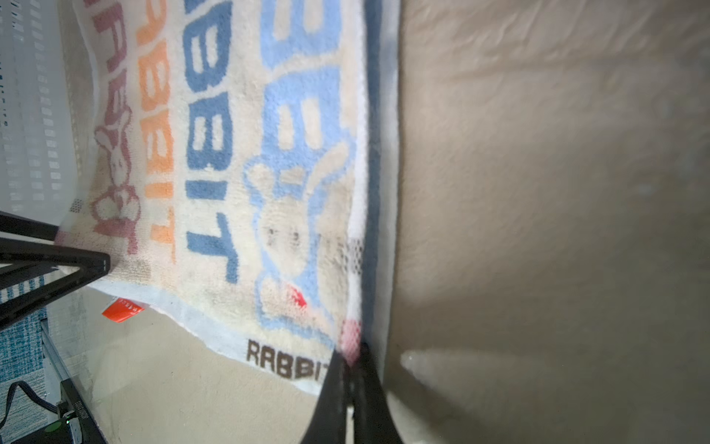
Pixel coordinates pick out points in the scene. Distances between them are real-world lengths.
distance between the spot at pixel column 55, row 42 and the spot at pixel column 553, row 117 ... 46 cm
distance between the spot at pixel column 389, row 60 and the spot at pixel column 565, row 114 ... 5 cm
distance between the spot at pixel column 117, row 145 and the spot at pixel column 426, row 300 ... 23 cm
